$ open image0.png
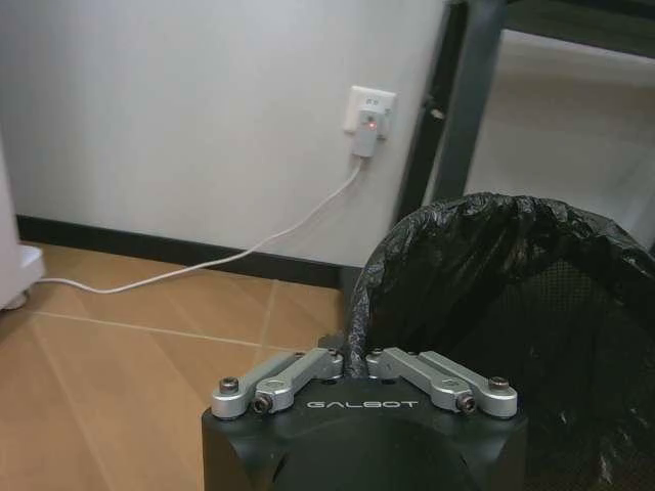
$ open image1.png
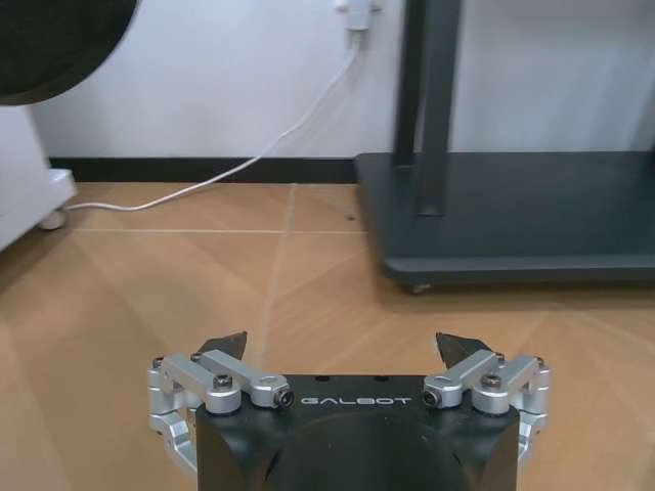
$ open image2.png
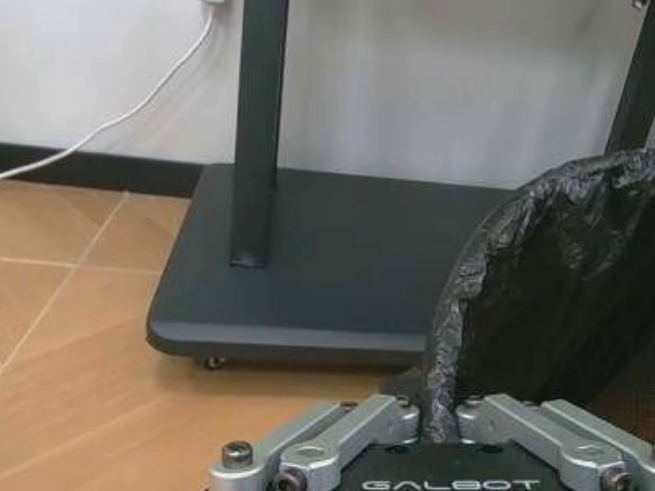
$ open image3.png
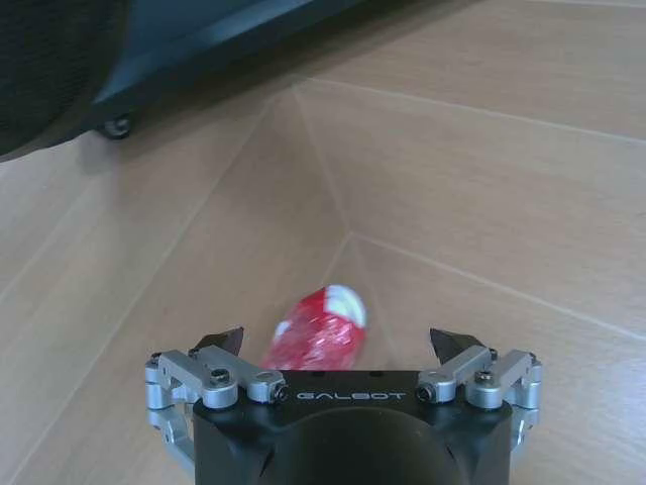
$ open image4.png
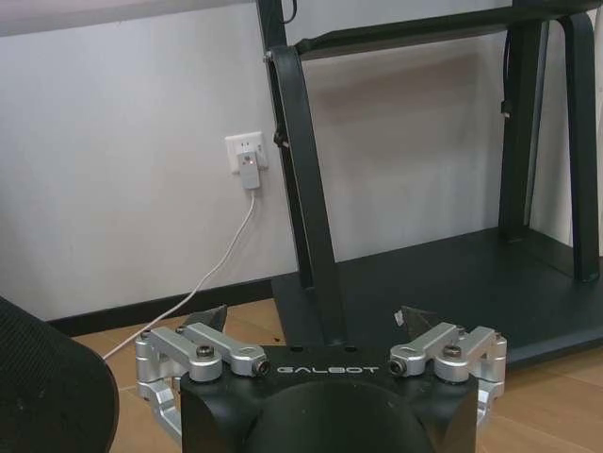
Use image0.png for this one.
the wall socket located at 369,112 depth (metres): 0.755
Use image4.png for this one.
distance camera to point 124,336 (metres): 0.937
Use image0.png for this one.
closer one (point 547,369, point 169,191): point 547,369
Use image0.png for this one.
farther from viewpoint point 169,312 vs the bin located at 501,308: point 169,312
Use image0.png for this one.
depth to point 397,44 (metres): 0.727
